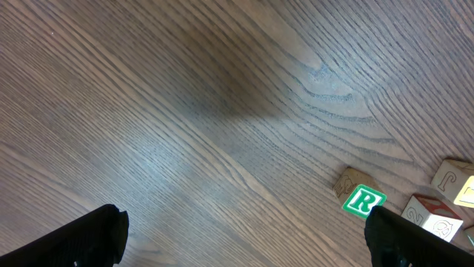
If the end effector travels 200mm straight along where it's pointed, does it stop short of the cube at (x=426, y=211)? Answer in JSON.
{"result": false}

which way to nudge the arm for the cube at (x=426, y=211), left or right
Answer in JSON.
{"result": "right"}

